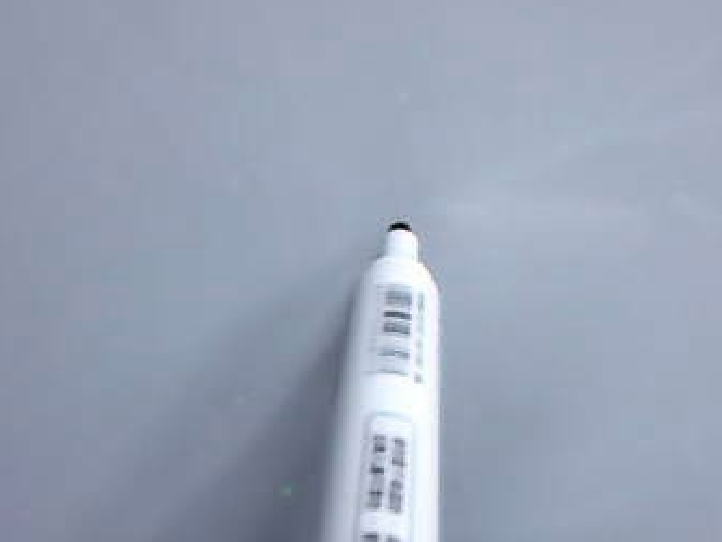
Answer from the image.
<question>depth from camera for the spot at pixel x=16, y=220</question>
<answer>Estimated at 0.198 meters.</answer>
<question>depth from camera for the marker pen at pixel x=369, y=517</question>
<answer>Estimated at 0.104 meters.</answer>
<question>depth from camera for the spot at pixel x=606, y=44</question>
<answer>Estimated at 0.159 meters.</answer>
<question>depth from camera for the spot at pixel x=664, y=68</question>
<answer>Estimated at 0.157 meters.</answer>
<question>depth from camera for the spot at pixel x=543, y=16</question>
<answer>Estimated at 0.161 meters.</answer>
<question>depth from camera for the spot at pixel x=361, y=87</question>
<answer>Estimated at 0.174 meters.</answer>
